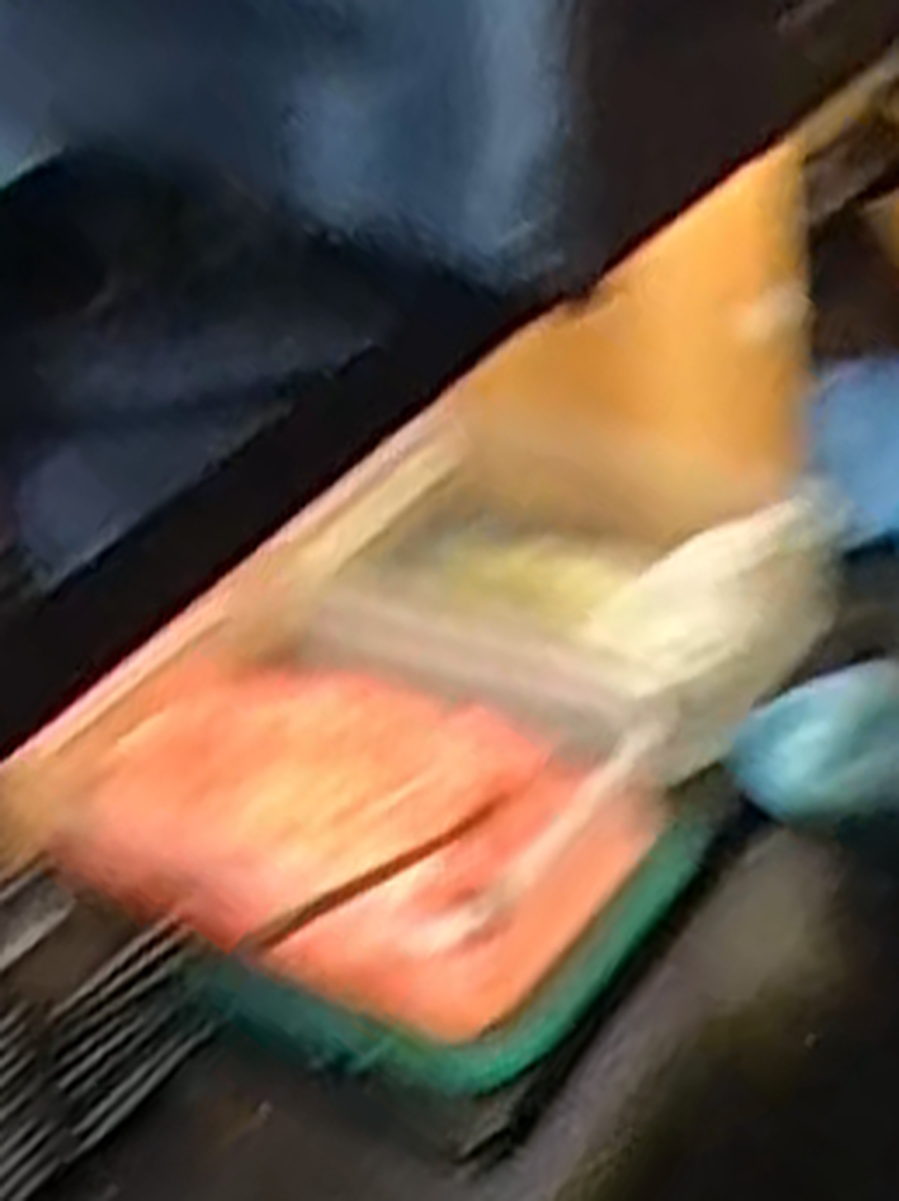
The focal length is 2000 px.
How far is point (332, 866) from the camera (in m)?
0.84
